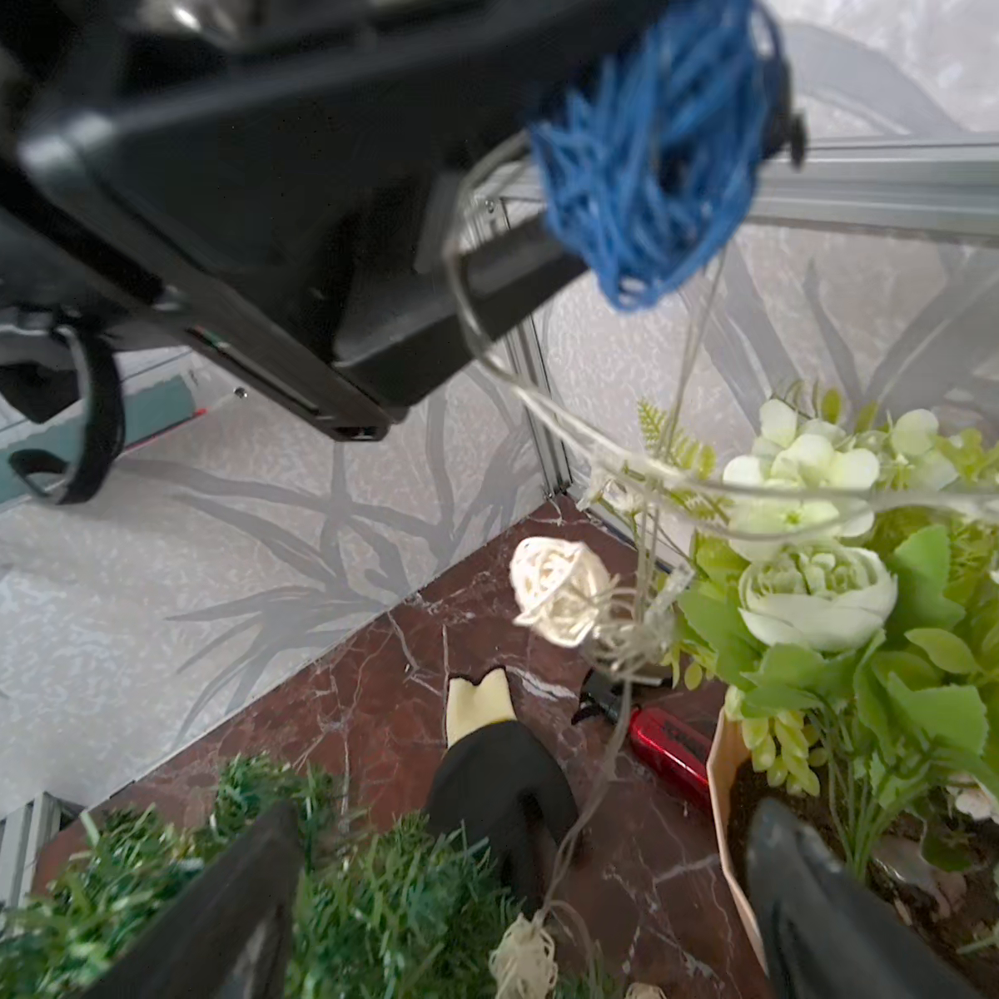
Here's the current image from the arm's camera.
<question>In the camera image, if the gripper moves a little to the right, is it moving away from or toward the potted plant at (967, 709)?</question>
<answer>toward</answer>
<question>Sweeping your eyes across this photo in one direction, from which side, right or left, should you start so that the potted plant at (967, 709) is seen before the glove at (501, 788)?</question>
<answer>right</answer>
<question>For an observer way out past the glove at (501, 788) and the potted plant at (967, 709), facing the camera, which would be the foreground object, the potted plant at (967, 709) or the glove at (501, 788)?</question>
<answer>the glove</answer>
